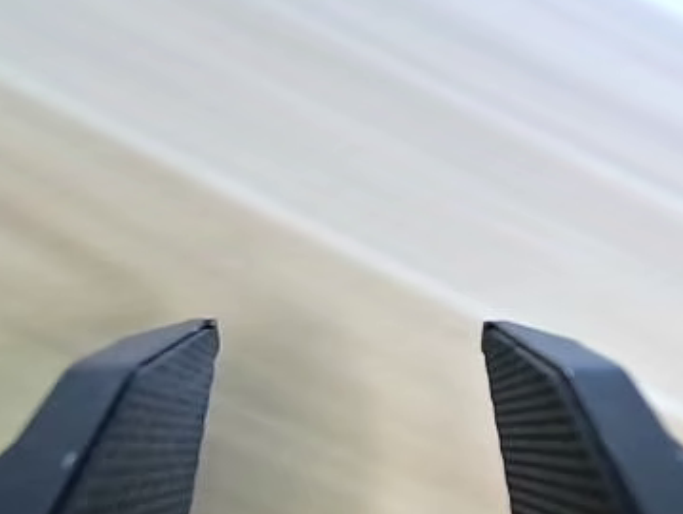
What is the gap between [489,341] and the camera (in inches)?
3.52

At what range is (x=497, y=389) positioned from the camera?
0.287 ft

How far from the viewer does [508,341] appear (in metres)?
0.085

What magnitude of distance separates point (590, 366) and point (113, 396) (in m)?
0.058

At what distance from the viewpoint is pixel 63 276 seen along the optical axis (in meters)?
0.117

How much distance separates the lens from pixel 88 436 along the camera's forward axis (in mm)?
61

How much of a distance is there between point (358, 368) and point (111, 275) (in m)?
0.055

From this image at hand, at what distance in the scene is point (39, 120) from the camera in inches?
5.36

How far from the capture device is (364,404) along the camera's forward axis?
0.374 feet

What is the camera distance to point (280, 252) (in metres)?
0.133

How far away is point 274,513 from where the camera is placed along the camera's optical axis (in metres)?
0.098

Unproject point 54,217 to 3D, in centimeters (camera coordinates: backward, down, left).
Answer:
(-12.4, -0.8, 6.2)

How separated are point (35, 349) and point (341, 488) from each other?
6.3 cm

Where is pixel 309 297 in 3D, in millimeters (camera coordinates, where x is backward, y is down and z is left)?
(-127, 9, 7)

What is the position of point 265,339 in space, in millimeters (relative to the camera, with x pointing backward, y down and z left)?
(-119, 17, 16)
